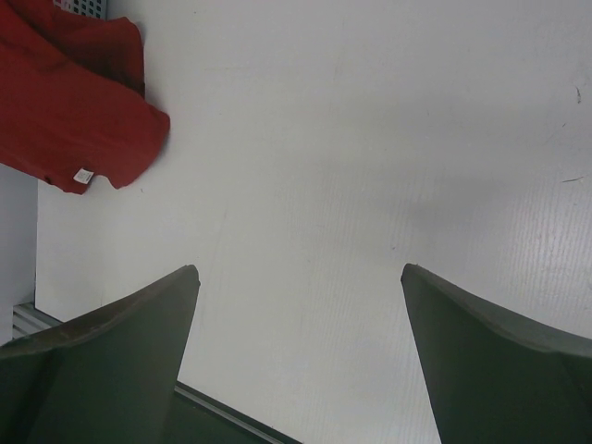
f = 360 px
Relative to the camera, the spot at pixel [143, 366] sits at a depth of 9.9 centimetres.
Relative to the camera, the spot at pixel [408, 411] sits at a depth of 37.2 centimetres.
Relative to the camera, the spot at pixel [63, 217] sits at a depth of 64.7 centimetres.
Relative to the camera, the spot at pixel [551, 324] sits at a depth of 30.8 centimetres.
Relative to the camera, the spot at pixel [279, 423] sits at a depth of 44.8 centimetres.
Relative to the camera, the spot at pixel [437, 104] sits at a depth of 33.8 centimetres.
